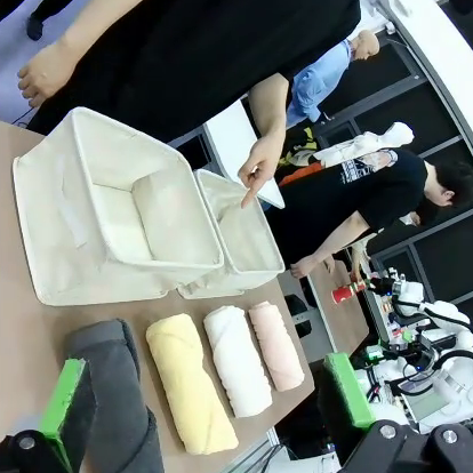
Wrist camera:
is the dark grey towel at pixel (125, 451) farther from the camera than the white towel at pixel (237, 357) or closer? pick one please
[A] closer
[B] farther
A

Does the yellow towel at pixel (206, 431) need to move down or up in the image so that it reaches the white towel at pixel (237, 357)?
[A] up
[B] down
A

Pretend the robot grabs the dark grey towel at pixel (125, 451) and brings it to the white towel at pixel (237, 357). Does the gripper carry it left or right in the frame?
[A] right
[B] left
A

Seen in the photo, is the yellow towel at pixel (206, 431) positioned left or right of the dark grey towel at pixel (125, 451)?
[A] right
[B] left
A

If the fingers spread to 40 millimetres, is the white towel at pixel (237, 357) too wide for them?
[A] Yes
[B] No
A

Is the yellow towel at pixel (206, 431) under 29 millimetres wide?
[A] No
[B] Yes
A

